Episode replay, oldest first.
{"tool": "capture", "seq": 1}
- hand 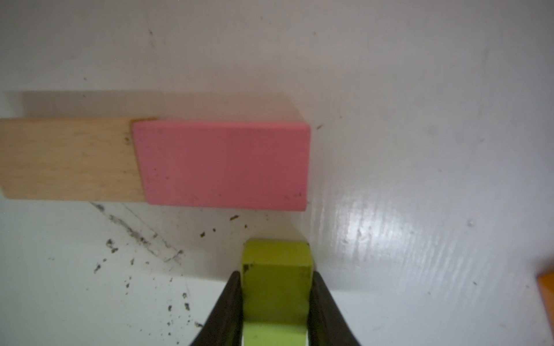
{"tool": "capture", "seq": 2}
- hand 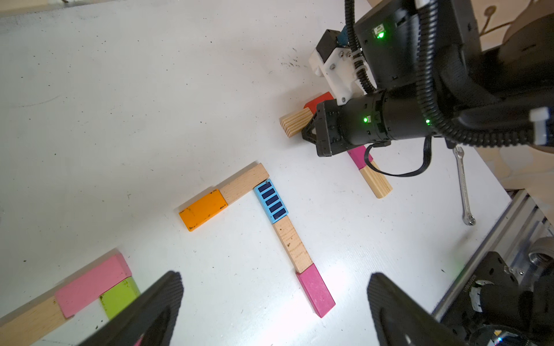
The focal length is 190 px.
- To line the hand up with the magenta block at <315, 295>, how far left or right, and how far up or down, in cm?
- Right by 5.3 centimetres, then down by 17.4 centimetres
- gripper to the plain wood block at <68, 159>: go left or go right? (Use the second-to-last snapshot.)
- Left
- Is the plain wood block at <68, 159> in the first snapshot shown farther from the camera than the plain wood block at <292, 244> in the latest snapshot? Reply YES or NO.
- NO
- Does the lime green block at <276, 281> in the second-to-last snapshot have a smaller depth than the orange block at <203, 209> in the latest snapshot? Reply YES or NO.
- YES
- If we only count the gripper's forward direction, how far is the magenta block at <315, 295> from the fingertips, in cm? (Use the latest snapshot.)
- About 10.3 centimetres
